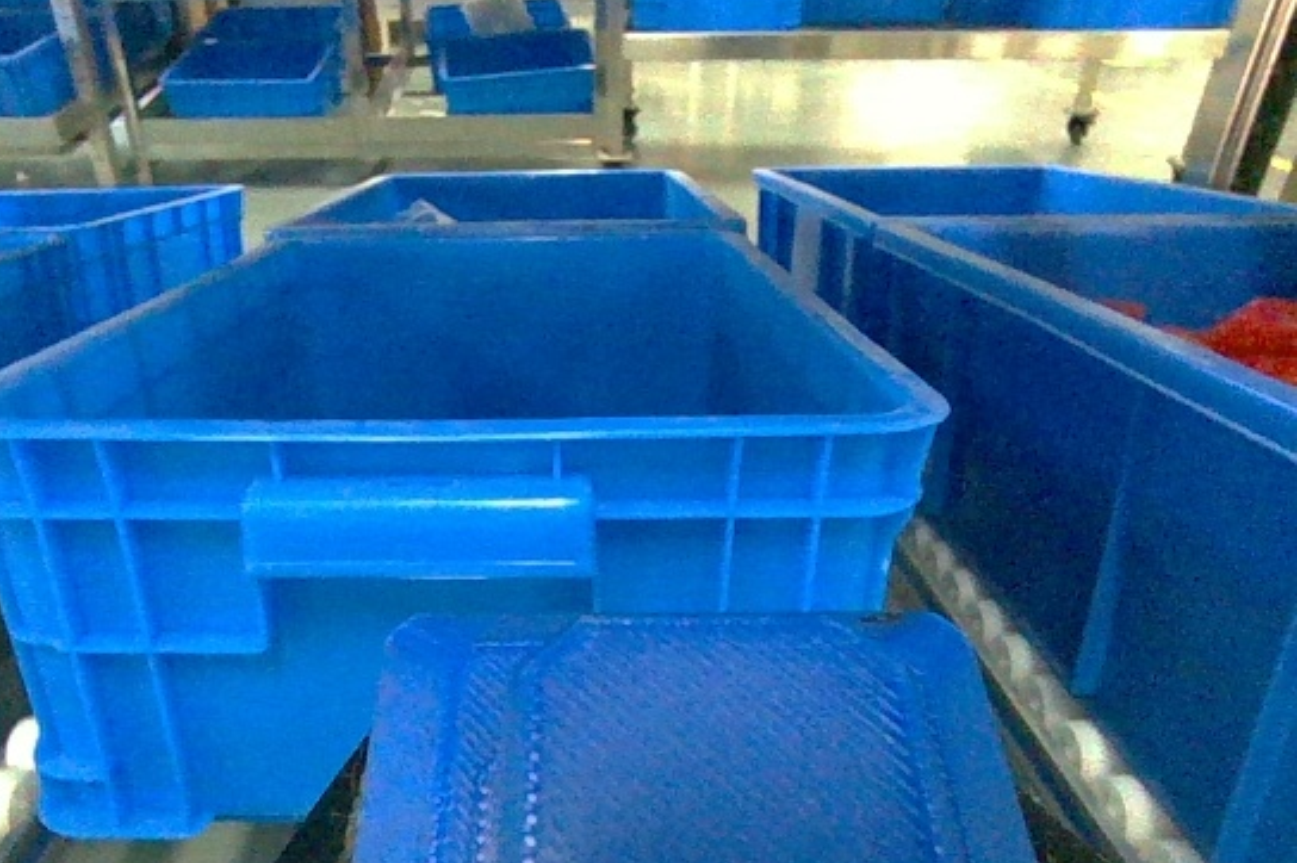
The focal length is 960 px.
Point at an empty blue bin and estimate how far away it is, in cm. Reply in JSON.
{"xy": [427, 501], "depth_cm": 27.1}
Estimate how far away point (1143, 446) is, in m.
0.37
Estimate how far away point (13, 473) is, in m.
0.28
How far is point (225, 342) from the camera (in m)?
0.53
